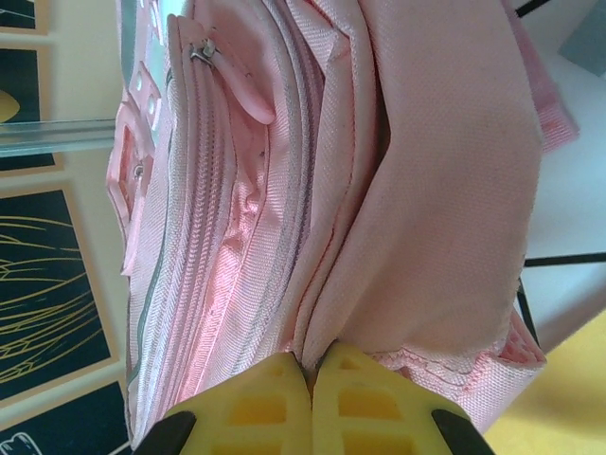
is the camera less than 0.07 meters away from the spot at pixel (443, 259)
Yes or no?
no

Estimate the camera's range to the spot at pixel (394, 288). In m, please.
0.090 meters

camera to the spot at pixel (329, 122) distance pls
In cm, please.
8.2 centimeters

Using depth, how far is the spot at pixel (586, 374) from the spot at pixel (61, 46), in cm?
56.8 centimeters

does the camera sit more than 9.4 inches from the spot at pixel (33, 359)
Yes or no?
yes

